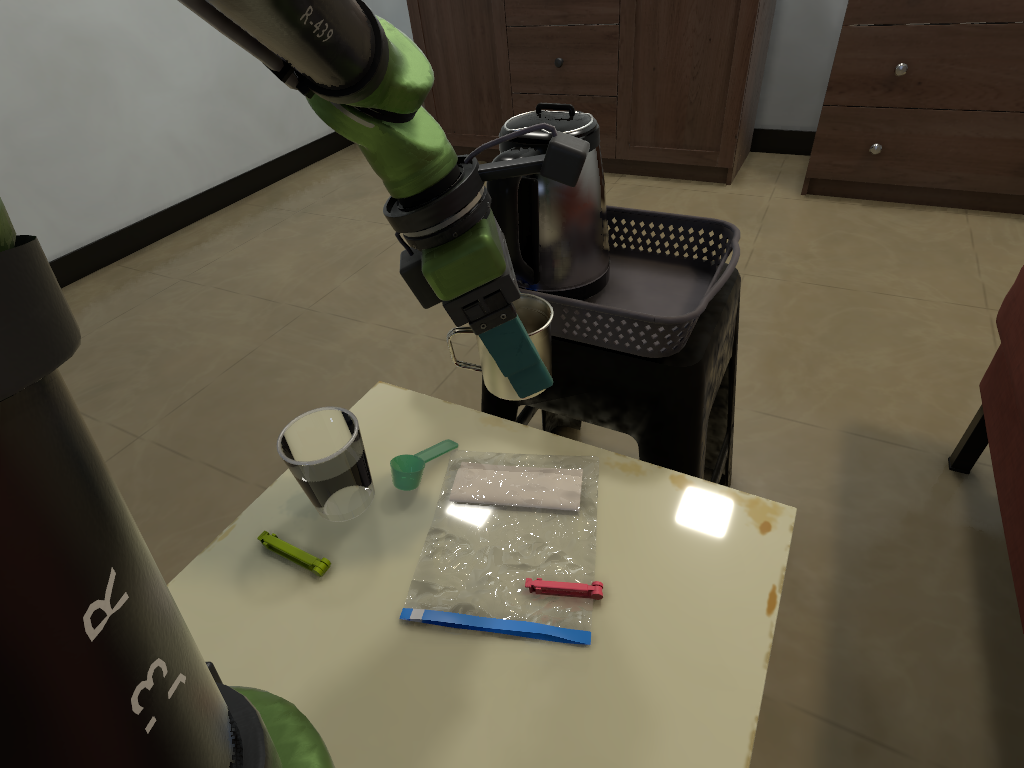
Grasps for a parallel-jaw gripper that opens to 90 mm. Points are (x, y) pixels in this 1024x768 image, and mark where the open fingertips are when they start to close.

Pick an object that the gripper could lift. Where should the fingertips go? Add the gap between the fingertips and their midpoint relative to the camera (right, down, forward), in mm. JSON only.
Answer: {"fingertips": [[563, 608], [565, 576]], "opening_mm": 31, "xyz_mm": [46, 185, 499]}

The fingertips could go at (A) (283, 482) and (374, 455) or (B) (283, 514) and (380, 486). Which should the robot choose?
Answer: A

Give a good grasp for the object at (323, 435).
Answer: [[282, 474], [370, 436]]

